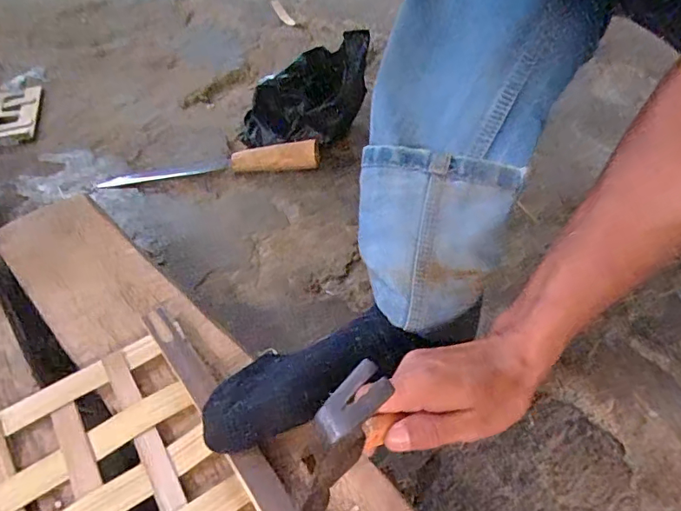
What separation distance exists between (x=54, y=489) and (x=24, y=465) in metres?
0.04

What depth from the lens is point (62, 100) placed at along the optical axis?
3.149 feet

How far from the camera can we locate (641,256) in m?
0.32

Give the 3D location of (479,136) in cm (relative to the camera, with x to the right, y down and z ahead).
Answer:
(9.8, -8.5, 35.2)

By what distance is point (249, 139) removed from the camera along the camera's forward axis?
0.78m

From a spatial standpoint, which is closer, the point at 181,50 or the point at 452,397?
the point at 452,397

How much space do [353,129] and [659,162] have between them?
506mm

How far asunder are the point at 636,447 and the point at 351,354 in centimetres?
27.3

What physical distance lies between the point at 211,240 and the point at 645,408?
517 millimetres

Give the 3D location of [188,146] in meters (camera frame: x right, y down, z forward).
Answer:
(-0.251, -0.179, 0.814)

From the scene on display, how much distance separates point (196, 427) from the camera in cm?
39.5

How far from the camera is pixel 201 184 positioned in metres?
0.73

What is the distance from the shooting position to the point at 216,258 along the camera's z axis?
626mm

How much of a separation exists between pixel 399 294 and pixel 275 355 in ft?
0.44

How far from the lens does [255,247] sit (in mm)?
639

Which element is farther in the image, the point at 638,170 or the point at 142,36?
the point at 142,36

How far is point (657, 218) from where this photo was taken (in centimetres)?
32.1

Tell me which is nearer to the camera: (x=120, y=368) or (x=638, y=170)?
(x=638, y=170)

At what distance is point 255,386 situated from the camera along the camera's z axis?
1.261 feet

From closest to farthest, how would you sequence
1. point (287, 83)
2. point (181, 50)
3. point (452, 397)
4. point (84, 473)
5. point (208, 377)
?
point (452, 397)
point (84, 473)
point (208, 377)
point (287, 83)
point (181, 50)

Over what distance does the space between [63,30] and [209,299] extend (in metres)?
1.12

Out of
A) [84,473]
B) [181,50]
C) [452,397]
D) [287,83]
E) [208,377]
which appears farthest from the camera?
[181,50]

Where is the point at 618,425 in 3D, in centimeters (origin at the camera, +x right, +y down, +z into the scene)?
(25.3, 15.5, 45.2)
